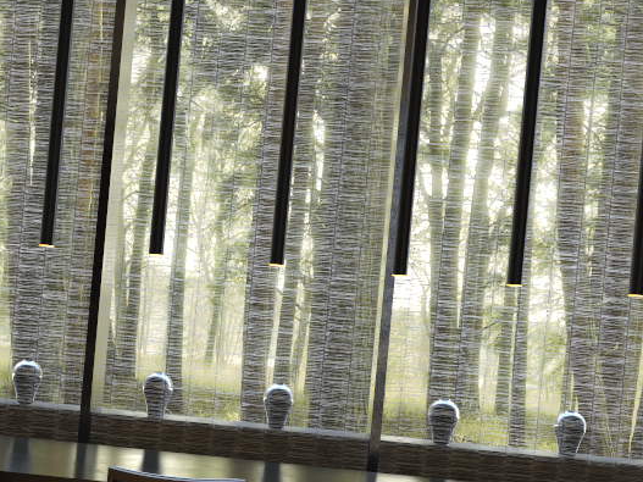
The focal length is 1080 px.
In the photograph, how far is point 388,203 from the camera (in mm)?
5759

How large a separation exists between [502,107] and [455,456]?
1.79m

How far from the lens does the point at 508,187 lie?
18706mm

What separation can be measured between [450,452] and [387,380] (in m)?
13.0

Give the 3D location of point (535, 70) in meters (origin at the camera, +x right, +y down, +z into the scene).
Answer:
(0.83, -0.67, 4.42)

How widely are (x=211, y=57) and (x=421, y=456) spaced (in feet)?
46.3

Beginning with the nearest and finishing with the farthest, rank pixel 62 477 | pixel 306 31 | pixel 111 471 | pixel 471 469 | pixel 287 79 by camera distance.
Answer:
1. pixel 111 471
2. pixel 62 477
3. pixel 287 79
4. pixel 471 469
5. pixel 306 31

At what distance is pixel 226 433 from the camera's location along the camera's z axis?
5.53 meters

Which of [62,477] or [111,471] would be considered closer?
[111,471]

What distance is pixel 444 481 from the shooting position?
489 cm

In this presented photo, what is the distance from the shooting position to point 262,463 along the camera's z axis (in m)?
4.89

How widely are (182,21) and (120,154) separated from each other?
136 cm

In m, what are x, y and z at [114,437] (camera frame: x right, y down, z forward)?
(-1.08, 1.03, 5.52)

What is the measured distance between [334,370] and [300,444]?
13.0 m

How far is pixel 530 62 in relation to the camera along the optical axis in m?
4.43

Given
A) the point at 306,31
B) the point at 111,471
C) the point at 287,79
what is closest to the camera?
the point at 111,471

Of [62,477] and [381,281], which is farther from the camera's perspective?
[381,281]

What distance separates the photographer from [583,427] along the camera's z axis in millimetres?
5613

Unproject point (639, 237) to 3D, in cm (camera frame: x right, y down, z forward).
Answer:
(124, -1, 438)

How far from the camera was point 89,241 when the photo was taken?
18.5 metres

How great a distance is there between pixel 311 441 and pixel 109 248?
1454mm

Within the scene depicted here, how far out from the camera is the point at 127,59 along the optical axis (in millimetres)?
5789

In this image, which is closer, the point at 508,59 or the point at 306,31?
the point at 508,59
